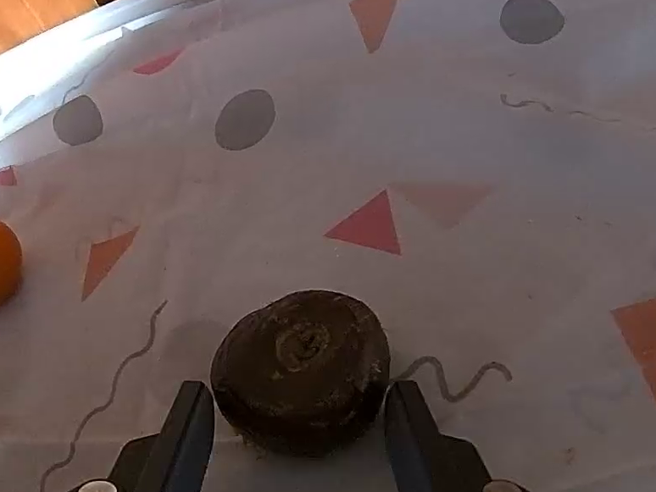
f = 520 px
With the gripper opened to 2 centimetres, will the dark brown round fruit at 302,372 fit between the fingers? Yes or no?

no

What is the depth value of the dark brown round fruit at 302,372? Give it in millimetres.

118 millimetres

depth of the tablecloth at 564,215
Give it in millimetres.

149 millimetres

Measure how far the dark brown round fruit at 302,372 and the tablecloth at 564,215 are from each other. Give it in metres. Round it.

0.10 metres

